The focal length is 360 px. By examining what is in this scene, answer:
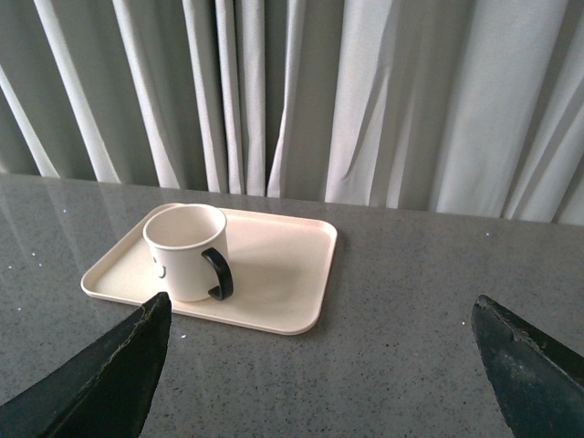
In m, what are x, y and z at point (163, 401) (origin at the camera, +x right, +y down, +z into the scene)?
(-0.117, 0.163, 0.328)

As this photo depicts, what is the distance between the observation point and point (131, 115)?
65.0 centimetres

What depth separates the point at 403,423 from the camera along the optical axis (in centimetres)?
31.0

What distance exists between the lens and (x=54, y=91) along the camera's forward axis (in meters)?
0.655

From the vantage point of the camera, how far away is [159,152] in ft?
2.123

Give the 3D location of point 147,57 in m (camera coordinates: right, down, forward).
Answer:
(-0.222, -0.254, 0.553)

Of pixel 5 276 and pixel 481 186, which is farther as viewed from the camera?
pixel 481 186

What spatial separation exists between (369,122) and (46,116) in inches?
23.34

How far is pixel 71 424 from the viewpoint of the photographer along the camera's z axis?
0.199 ft

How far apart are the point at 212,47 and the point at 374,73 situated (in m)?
0.242

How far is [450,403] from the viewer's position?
0.325 metres

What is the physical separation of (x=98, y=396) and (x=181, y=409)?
0.295m

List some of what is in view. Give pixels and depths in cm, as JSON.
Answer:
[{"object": "mug", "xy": [184, 253], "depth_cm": 38.3}]

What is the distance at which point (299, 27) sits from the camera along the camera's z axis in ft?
1.579

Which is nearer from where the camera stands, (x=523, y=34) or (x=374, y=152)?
(x=523, y=34)

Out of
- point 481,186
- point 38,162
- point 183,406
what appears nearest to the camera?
point 183,406

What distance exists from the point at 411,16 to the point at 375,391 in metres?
0.434

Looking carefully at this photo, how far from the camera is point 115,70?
2.002ft
